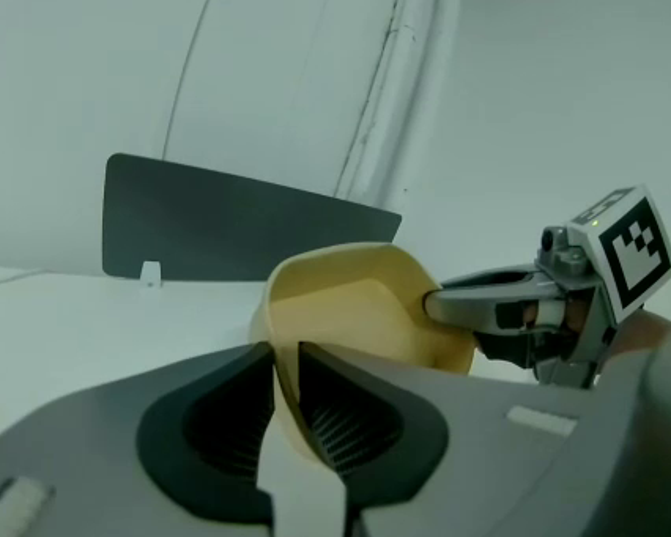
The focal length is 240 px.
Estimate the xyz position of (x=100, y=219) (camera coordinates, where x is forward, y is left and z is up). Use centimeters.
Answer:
(33.7, 48.3, 8.3)

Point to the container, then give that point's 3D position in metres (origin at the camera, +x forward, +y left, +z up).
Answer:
(355, 295), at (0.199, -0.016, -0.022)

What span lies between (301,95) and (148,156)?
0.395 metres

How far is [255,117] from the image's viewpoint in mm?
453

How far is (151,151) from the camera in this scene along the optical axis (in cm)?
34.7

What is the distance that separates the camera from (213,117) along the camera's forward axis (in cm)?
39.3

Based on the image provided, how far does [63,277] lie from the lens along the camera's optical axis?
0.270m

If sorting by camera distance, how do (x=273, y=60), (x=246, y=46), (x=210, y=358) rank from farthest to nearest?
(x=273, y=60) > (x=246, y=46) > (x=210, y=358)

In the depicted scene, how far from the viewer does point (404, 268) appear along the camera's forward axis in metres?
0.206

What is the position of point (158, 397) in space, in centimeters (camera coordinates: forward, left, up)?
(5.2, 4.6, -3.8)

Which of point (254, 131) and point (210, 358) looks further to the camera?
point (254, 131)

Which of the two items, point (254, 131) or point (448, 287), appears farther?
point (254, 131)

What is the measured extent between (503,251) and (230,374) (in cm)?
92.0

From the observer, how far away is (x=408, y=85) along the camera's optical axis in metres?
0.689

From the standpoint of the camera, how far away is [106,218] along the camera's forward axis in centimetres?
27.4

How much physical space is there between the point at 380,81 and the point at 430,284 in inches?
25.89

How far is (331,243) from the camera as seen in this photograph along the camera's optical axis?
642mm

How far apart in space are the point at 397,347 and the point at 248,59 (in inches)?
23.11
